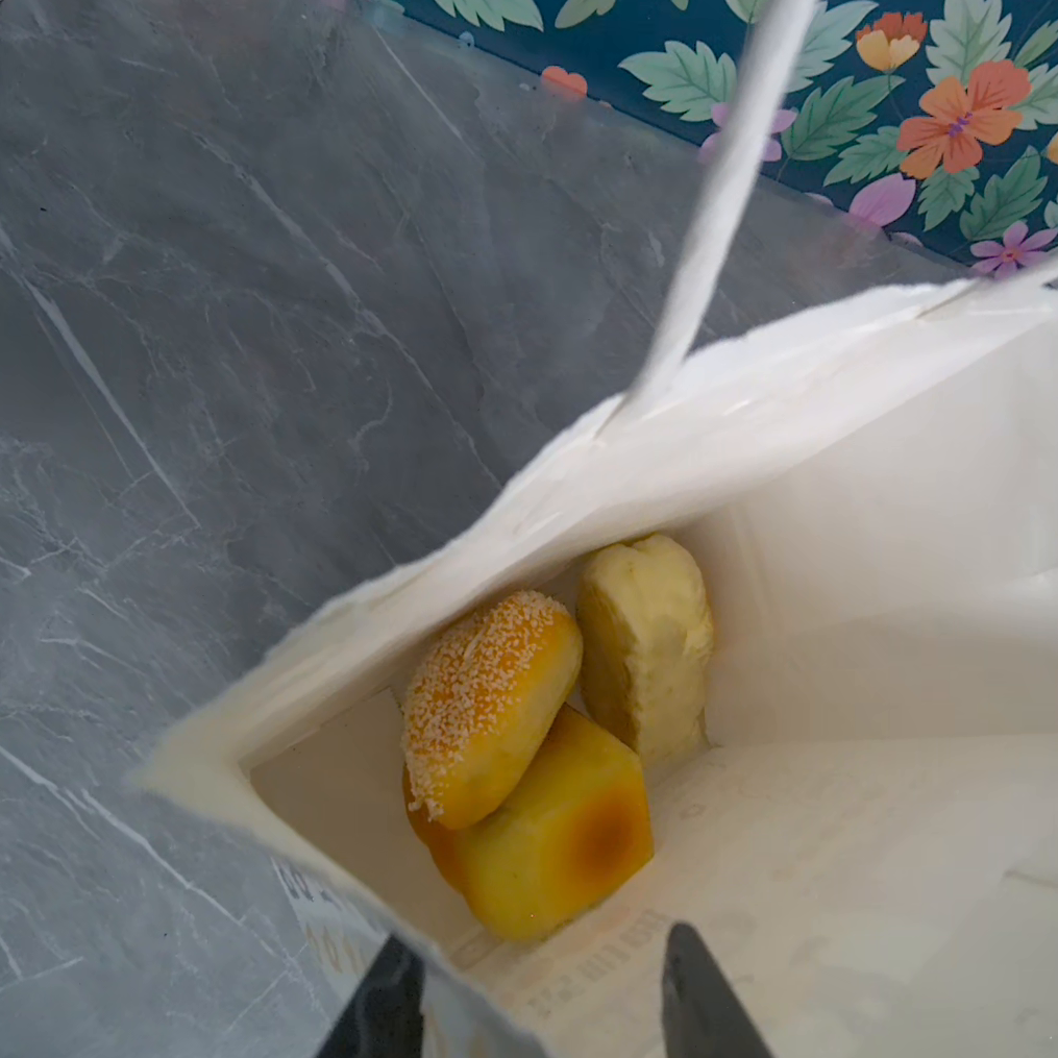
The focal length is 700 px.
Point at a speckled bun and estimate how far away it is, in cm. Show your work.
Position in the image: (500, 667)
Edge pixels: (420, 807), (545, 596)
Apparent size = sqrt((545 - 420)^2 + (807 - 596)^2) = 245 px
Actual size: about 8.2 cm
Depth = focal length * actual size / apparent size = 700 * 8.2 / 245 = 23.4 cm
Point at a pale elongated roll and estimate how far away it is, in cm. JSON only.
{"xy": [646, 619], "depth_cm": 27.6}
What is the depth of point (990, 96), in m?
0.45
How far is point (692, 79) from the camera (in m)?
0.46
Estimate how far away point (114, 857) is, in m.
0.29
